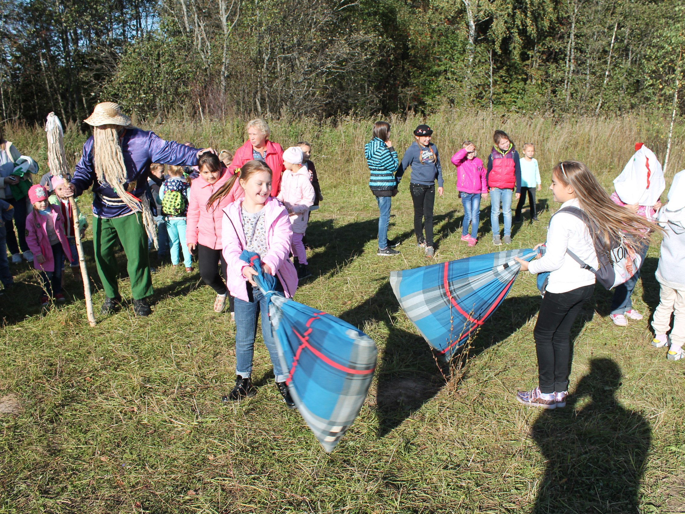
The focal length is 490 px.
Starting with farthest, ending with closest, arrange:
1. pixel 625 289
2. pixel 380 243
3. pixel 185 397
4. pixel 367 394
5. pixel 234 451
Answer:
pixel 380 243, pixel 625 289, pixel 185 397, pixel 234 451, pixel 367 394

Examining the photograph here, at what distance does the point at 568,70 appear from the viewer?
23.8m

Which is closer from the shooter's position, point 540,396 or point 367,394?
point 367,394

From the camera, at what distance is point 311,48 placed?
64.0 feet

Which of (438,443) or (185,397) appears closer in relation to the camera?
(438,443)

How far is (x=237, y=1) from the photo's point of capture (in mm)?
20384

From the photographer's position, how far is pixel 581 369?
4339 millimetres

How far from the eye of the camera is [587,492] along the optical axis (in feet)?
9.71

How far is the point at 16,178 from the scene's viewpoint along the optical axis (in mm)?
7122

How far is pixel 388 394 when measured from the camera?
400 cm

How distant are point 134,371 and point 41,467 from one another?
1188 mm

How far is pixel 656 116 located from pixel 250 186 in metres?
15.9

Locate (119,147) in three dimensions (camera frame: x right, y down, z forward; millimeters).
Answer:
(-2166, -1066, 4820)

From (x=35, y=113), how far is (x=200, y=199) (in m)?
22.2

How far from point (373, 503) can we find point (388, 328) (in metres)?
2.35

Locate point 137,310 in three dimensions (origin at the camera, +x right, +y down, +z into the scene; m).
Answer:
(-2.27, 0.59, 5.50)

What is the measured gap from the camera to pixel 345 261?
738 centimetres

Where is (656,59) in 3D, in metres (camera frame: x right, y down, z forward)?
(9.17, -5.77, 14.18)

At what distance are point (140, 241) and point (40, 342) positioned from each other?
136cm

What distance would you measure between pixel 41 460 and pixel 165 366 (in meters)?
1.28

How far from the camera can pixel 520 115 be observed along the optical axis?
17117 millimetres

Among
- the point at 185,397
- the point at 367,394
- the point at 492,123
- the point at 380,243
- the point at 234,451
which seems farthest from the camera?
the point at 492,123

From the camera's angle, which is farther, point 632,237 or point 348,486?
point 632,237
